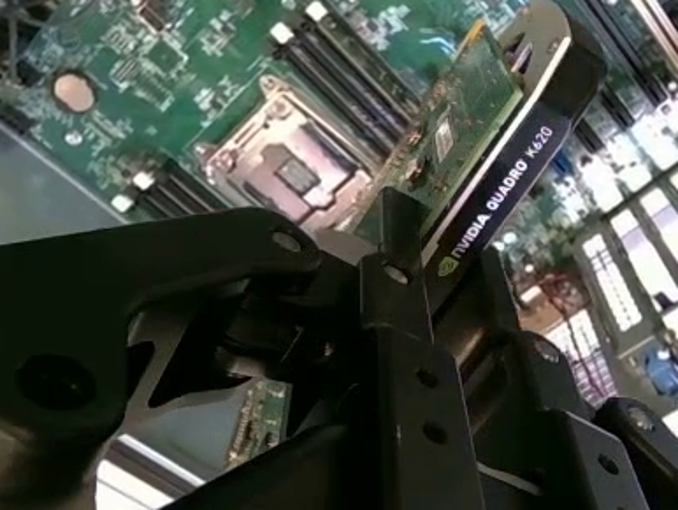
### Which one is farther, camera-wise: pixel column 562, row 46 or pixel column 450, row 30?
pixel column 450, row 30

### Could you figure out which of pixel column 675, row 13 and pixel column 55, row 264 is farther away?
pixel column 675, row 13

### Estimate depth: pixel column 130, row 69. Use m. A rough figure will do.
0.37 m

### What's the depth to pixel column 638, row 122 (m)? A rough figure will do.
0.37 m

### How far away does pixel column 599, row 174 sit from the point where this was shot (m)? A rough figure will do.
0.39 m

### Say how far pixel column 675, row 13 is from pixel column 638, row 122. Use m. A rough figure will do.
0.06 m

